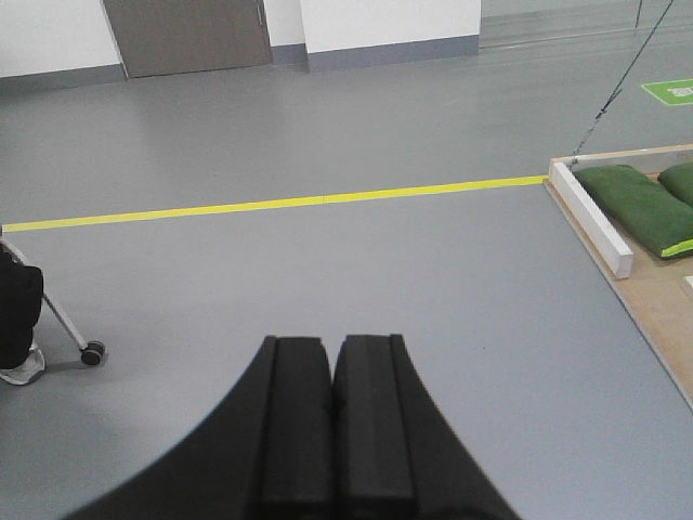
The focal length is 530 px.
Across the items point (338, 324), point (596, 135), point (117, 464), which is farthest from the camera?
point (596, 135)

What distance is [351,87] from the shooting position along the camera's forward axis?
2.801 metres

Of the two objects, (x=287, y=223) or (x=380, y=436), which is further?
(x=287, y=223)

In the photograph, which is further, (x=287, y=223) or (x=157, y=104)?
(x=157, y=104)

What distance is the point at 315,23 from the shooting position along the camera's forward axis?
115.62 inches

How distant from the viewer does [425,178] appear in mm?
1952

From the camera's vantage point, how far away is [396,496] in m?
0.084

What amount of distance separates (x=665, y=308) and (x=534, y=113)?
123.0cm

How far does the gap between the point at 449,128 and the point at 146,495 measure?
7.550 feet

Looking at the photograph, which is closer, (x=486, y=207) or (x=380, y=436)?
(x=380, y=436)

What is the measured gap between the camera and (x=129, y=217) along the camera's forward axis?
1976 mm

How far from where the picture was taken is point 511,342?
127.0 centimetres

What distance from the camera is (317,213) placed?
1837 millimetres

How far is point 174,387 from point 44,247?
2.989 feet

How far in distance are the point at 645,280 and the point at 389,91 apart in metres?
1.651

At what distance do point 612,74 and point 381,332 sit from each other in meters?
1.960

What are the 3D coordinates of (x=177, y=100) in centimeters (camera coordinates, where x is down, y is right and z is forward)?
(-74.9, -85.6, 296.3)

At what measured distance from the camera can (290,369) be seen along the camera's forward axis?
11.7 cm

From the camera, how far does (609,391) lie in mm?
1130

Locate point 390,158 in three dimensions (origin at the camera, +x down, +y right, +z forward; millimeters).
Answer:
(-307, 224, 2114)

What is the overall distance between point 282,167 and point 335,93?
0.776m

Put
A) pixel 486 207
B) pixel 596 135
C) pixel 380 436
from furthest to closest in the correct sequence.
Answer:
pixel 596 135
pixel 486 207
pixel 380 436

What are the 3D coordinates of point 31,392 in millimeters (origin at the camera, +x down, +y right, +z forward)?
(380, -734, 1324)
